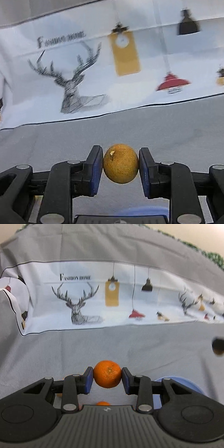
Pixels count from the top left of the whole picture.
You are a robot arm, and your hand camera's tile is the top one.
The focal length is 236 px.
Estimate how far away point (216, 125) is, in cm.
41.3
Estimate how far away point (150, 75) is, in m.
0.583
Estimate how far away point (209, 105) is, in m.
0.465
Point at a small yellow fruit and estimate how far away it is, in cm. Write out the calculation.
Location: (121, 163)
Endpoints: (121, 143), (121, 184)
Apparent span = 184 - 143 = 41 px
True span ≈ 2.4 cm
Distance = focal length × true span / apparent span = 236 × 2.4 / 41 = 13.8 cm
